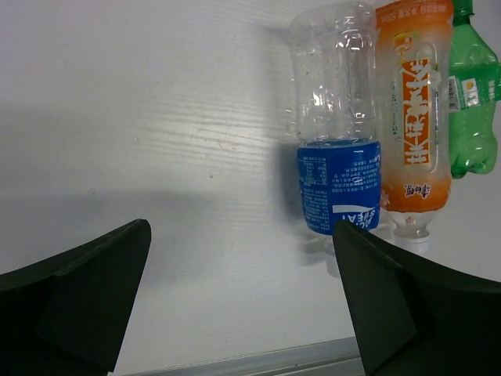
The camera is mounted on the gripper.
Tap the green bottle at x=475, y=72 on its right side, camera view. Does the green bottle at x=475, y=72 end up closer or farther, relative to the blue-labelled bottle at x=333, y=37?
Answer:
Closer.
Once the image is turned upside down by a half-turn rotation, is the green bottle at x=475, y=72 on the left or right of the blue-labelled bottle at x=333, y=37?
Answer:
Left.
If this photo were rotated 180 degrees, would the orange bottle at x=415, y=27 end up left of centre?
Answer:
Yes.
